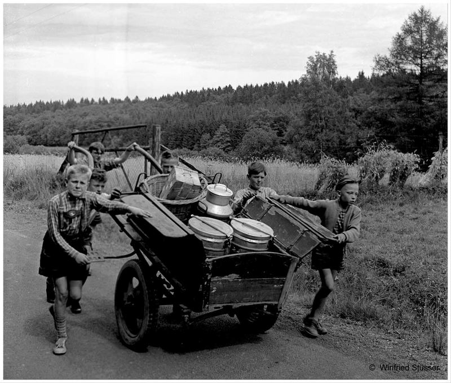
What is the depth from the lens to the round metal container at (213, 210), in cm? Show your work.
Edge pixels: (197, 205), (233, 214)
Real size parallel to the image plane: about 36.0 cm
Size in pixels = sqrt((233 - 197)^2 + (214 - 205)^2) = 37 px
Focal length: about 480 px
Distance = focal length * real size / size in pixels = 480 * 36.0 / 37 = 467.0 cm
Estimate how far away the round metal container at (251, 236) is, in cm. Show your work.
Edge pixels: (232, 234), (273, 234)
Real size parallel to the image plane: about 35.7 cm
Size in pixels = 273 - 232 = 41 px
Distance = focal length * real size / size in pixels = 480 * 35.7 / 41 = 418.0 cm
